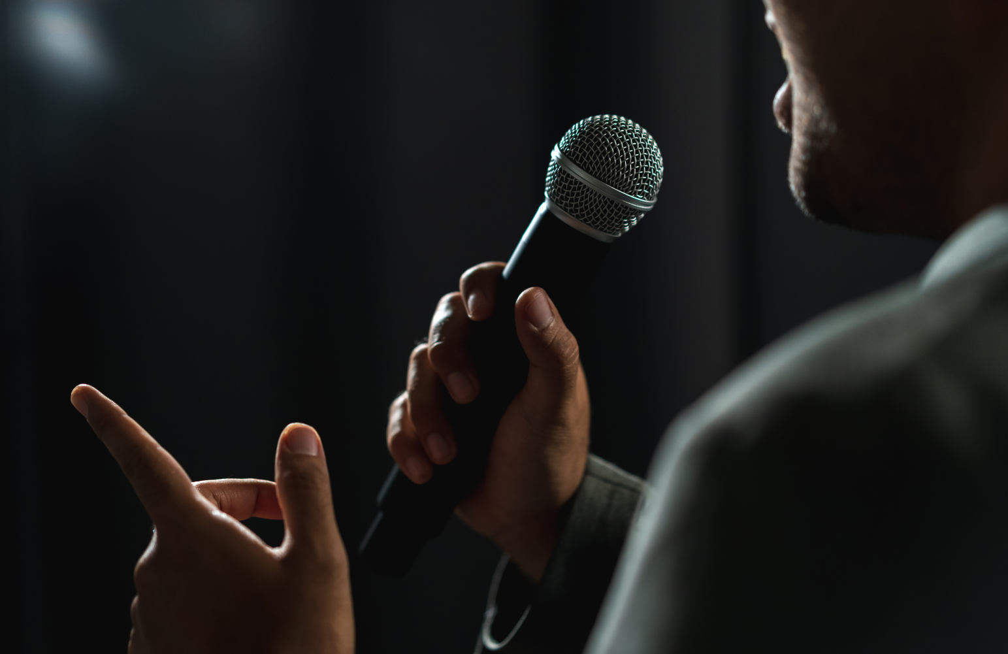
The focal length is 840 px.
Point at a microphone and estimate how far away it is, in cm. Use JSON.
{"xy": [555, 264], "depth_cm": 37.3}
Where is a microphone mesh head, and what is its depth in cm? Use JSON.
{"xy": [607, 165], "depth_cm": 37.2}
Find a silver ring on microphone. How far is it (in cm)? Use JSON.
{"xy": [600, 183], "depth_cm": 36.5}
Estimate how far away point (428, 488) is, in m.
0.426
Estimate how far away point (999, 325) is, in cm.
19.4
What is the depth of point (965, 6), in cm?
25.4
